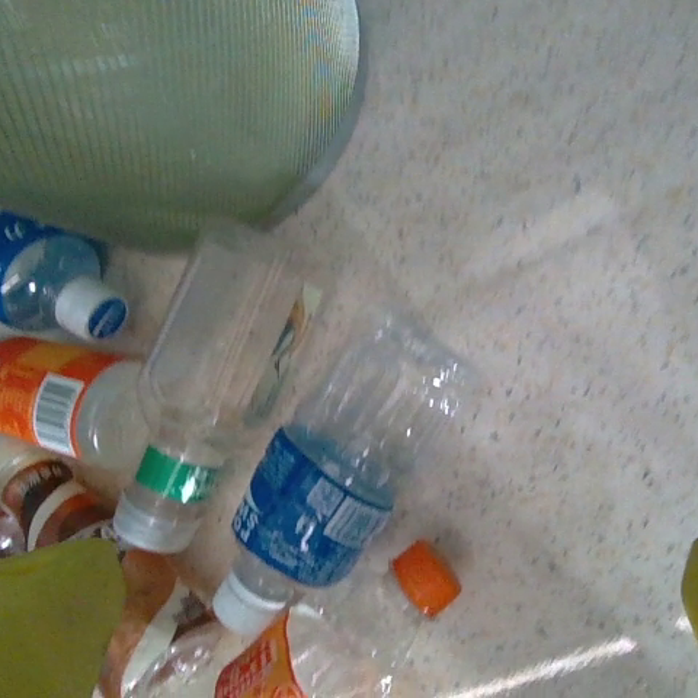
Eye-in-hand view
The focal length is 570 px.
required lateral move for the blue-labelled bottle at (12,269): left
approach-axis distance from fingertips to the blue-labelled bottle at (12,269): 20.6 cm
